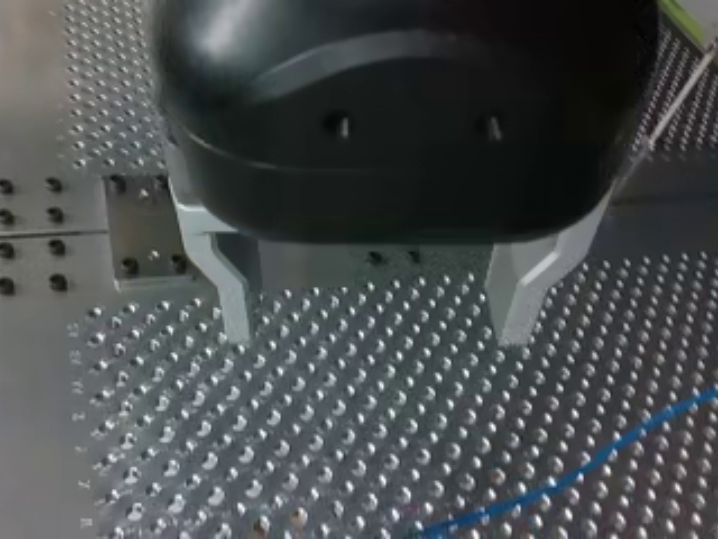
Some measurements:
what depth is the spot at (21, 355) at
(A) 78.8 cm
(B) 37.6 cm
(B) 37.6 cm
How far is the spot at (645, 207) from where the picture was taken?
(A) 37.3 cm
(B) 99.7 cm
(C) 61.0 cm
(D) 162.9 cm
(C) 61.0 cm
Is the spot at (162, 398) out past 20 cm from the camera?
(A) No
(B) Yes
(B) Yes
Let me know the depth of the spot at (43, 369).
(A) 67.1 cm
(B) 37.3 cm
(B) 37.3 cm
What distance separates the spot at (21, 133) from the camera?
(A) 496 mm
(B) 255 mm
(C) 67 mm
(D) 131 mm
(A) 496 mm
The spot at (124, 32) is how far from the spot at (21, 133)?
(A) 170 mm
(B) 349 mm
(A) 170 mm
